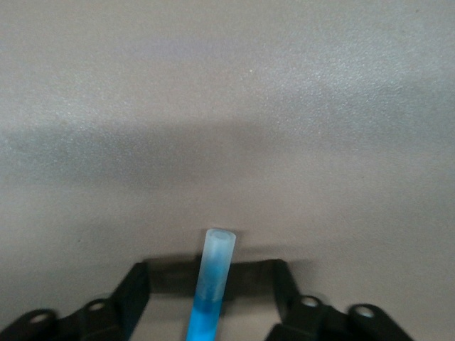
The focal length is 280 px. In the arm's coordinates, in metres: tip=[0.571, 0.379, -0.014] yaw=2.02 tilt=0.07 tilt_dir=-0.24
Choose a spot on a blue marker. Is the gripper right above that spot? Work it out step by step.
Blue marker: at (220, 241)
Going straight down, the gripper lands at: (211, 271)
Error right in the image ≈ 0.008 m
Error up in the image ≈ 0.027 m
Image right, in the arm's axes = (cos(yaw), sin(yaw)) = (cos(2.02), sin(2.02)) = (-0.434, 0.901)
Image up, in the arm's axes = (-sin(yaw), cos(yaw)) = (-0.901, -0.434)
Move = error right * image right + error up * image up = 0.008 * (-0.434, 0.901) + 0.027 * (-0.901, -0.434) = (-0.028, -0.005) m
New position = tip + move = (0.571, 0.379) + (-0.028, -0.005) = (0.543, 0.374) m
Length of the move = sqrt((-0.028)^2 + (-0.005)^2) = 0.028 m
Lined up (within 0.02 m)? 0.028 >= 0.02, so no
